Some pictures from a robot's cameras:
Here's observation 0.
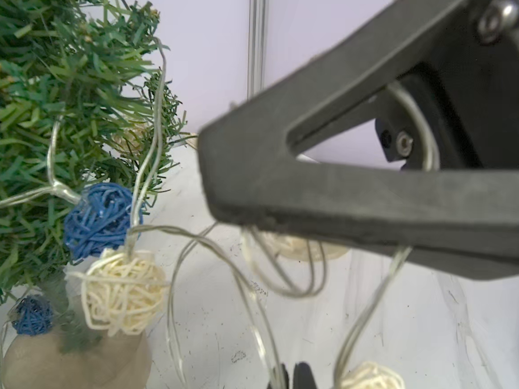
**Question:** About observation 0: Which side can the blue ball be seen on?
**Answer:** Left.

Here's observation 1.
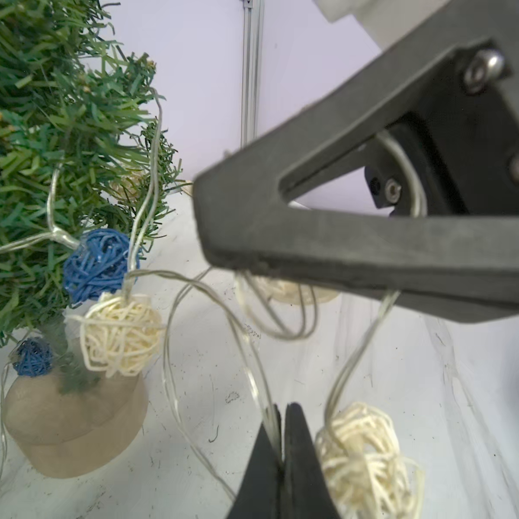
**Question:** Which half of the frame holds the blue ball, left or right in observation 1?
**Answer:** Left.

